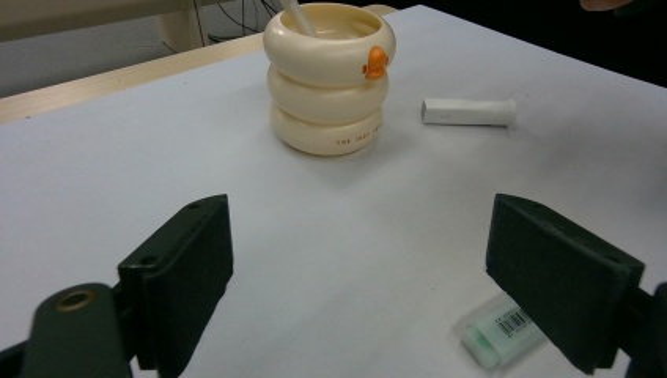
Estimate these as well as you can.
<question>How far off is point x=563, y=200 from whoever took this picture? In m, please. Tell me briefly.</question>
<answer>About 0.276 m from the camera.</answer>
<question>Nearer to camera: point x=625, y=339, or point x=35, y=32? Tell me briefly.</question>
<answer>It's point x=625, y=339.</answer>
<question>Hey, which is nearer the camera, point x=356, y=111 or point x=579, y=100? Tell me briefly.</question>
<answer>It's point x=356, y=111.</answer>
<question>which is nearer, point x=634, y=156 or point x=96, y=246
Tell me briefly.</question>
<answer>Going with point x=96, y=246.</answer>
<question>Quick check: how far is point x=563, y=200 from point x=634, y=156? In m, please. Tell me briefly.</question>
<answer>Best guess: 0.118 m.</answer>
